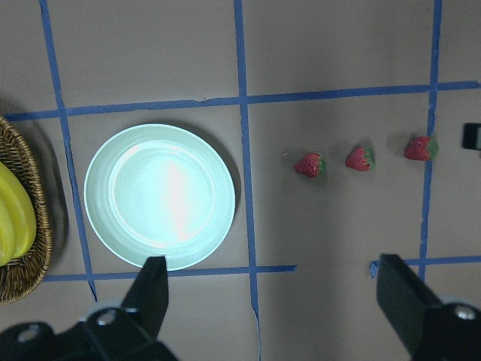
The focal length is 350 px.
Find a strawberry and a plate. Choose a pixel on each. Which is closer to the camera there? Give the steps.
Strawberry: at (423, 148), depth ≈ 42.5 cm
Plate: at (159, 195), depth ≈ 47.2 cm
Comparison: 42.5 < 47.2
Answer: strawberry
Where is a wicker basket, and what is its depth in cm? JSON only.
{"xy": [24, 272], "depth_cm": 49.1}
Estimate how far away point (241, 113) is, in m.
0.45
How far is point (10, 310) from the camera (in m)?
0.53
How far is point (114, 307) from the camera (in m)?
0.10
